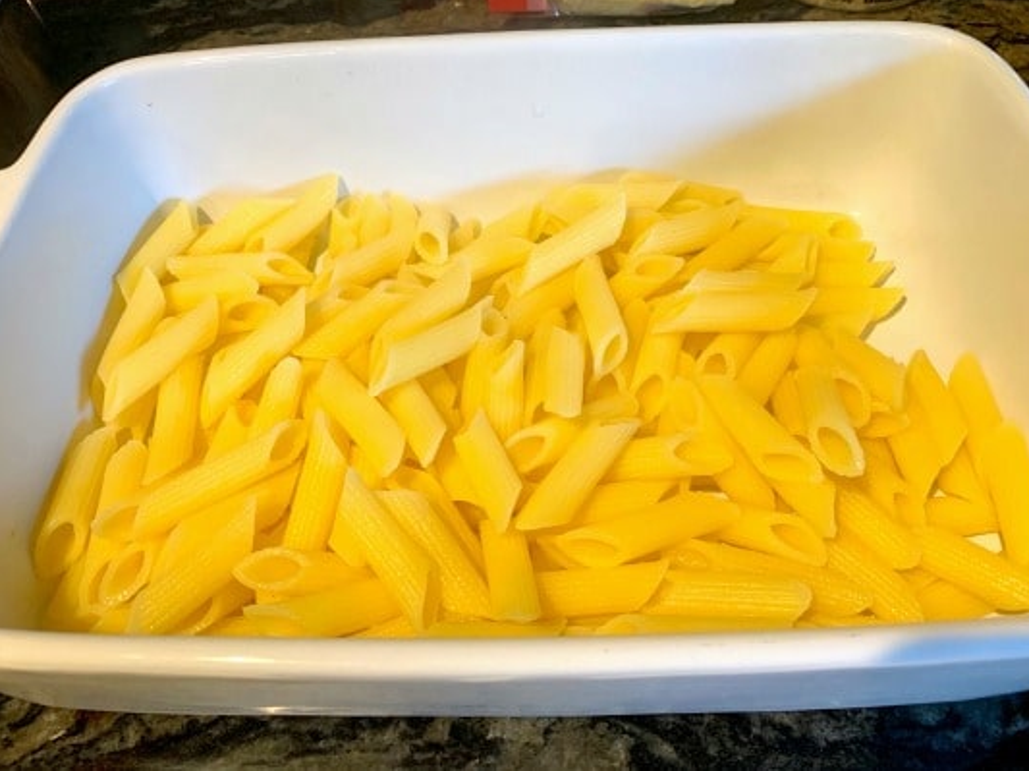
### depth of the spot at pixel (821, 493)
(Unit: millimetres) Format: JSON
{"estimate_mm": 488}

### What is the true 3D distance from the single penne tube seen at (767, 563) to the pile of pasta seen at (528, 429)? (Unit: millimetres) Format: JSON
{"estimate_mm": 83}

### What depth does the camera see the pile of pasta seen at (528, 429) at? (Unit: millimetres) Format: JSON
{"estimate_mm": 500}

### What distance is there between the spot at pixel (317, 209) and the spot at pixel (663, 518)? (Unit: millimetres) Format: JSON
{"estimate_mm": 175}

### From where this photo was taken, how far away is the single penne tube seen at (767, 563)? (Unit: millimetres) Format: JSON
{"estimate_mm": 481}

